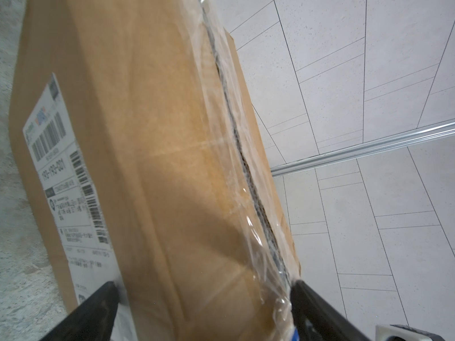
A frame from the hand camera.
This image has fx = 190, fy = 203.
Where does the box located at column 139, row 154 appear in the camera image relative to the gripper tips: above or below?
Above

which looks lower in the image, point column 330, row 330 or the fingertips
Point column 330, row 330

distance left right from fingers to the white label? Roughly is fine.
Left by 8 cm

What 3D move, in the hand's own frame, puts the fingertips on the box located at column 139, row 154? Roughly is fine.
Left by 2 cm, up by 6 cm, forward by 1 cm

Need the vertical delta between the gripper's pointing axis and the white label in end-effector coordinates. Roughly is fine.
Up by 5 cm

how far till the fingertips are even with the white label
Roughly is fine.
4 cm

